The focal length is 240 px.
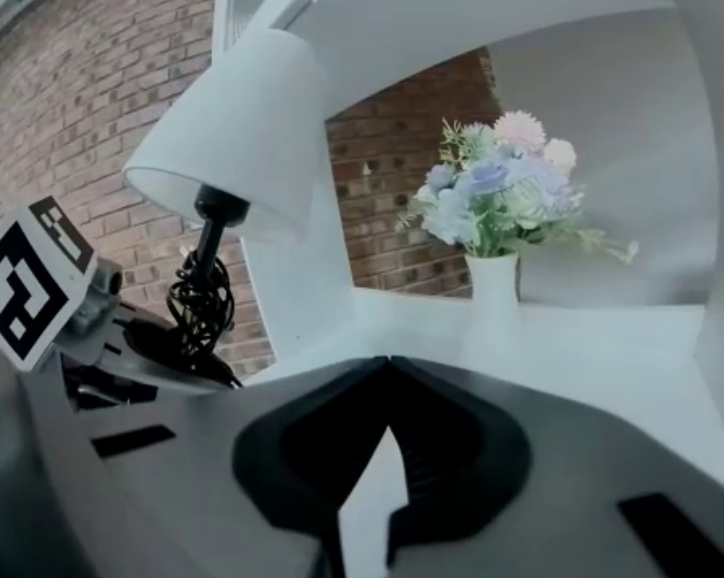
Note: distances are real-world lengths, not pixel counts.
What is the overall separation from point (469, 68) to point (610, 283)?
820 mm

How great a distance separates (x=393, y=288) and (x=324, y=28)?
65.3 cm

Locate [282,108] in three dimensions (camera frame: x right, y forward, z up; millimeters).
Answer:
(-59, 137, 120)

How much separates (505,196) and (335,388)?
0.595 ft

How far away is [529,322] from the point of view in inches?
13.35

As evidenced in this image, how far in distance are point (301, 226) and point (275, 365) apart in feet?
1.31

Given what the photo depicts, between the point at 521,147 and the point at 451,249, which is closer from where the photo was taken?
the point at 521,147

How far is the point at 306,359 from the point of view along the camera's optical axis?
1.632 feet

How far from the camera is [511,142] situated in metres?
0.19

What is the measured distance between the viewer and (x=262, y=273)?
1.473 ft

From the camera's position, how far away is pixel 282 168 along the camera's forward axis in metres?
0.14

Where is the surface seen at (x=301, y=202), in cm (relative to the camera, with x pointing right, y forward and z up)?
(-4.4, 16.5, 6.0)

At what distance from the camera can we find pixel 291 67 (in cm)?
13.6

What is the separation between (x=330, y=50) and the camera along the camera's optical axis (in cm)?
23.6

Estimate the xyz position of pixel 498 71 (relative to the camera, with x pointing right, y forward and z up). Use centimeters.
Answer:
(45.4, 54.5, 73.0)

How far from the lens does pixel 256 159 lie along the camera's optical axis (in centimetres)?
13.1

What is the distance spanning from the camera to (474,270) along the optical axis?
24.6 cm

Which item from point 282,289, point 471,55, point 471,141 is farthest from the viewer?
point 471,55

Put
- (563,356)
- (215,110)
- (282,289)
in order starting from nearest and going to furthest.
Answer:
(215,110) → (563,356) → (282,289)

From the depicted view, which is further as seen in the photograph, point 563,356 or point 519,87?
point 519,87

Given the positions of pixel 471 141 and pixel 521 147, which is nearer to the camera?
pixel 521 147

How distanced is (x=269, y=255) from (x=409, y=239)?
42.1 cm

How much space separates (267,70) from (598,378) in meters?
0.50
